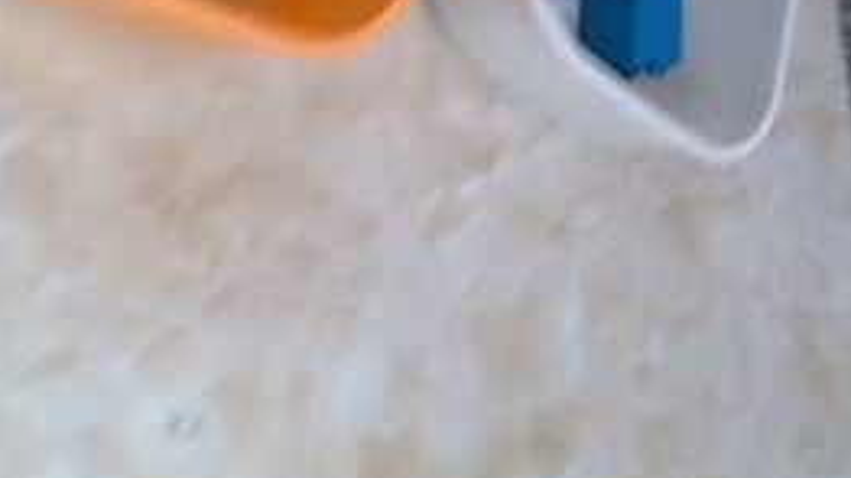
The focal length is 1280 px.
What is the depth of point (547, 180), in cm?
52.4
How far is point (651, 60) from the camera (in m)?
0.529
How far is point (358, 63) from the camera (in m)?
0.465
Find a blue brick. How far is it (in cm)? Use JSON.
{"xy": [628, 11], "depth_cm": 52.7}
